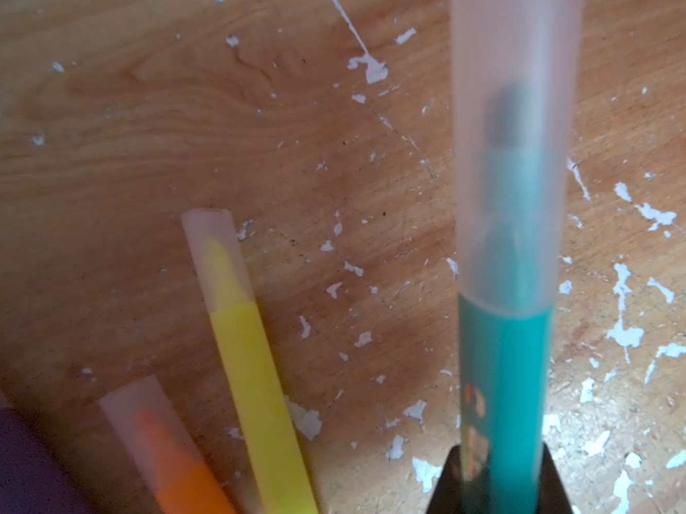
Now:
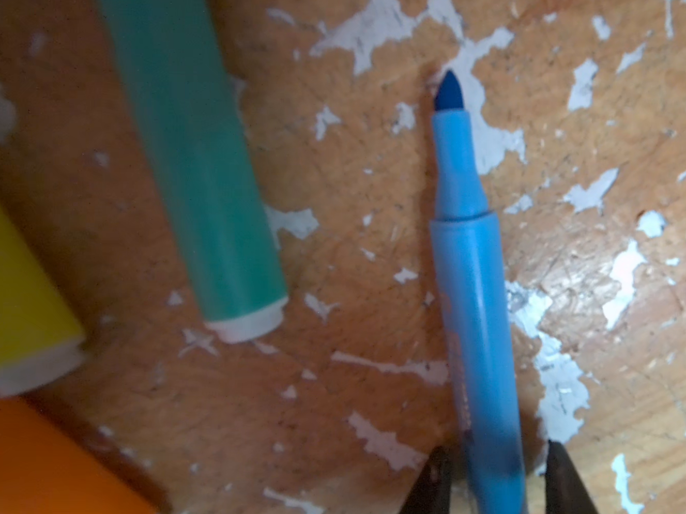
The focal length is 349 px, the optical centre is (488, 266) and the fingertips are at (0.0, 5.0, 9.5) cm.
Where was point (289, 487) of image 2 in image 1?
out of view
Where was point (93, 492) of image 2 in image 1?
out of view
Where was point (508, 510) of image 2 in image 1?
out of view
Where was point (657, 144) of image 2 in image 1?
[629, 416]
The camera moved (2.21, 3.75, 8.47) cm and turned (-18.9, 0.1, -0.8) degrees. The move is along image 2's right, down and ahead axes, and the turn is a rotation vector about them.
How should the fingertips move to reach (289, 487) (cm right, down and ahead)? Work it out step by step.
In image 1: out of view, so can't triangulate
Depth ≈ 9.1 cm
Right of the camera ≈ -5.2 cm
Down from the camera ≈ 5.5 cm
Offset = (right, down, depth) - fingertips = (-5.2, 5.5, 9.1) - (0.0, 5.0, 9.5) = (-5.2, 0.5, -0.4) cm
Between the fingers? no
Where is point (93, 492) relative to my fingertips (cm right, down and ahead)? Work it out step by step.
In image 1: out of view, so can't triangulate
Depth ≈ 7.8 cm
Right of the camera ≈ -8.9 cm
Down from the camera ≈ 4.7 cm
Offset = (right, down, depth) - fingertips = (-8.9, 4.7, 7.8) - (0.0, 5.0, 9.5) = (-8.9, -0.3, -1.7) cm
Between the fingers? no
